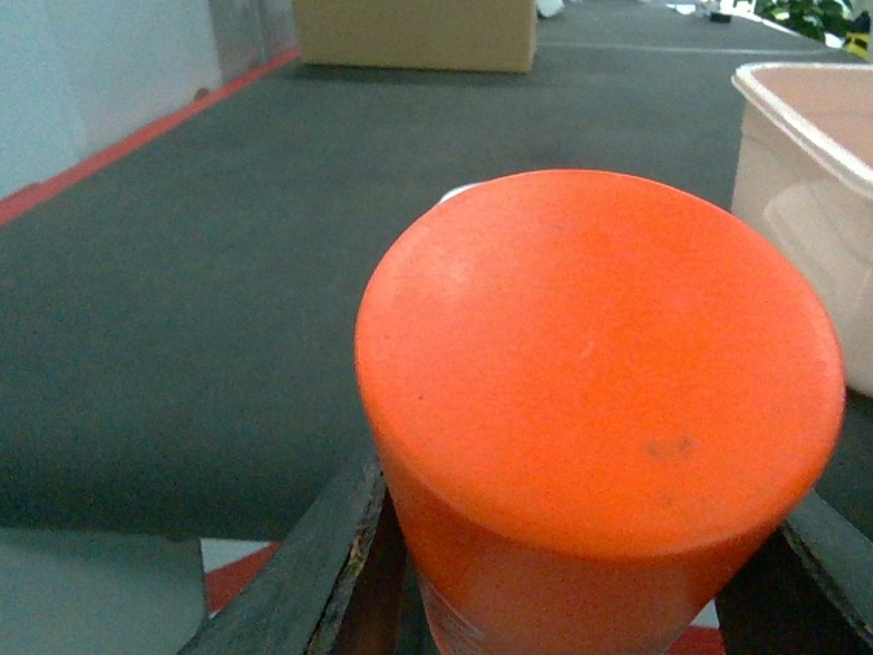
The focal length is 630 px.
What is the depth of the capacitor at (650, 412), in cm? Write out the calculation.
Real span ≈ 4.7 cm
Edge pixels: (365, 412), (844, 412)
Span in the image = 844 − 365 = 479 px
Distance from the camera = focal length × real span / span in the image = 630 × 4.7 / 479 = 6.2 cm
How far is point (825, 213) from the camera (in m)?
0.385
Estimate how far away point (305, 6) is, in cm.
116.8
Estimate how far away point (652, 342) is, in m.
0.060
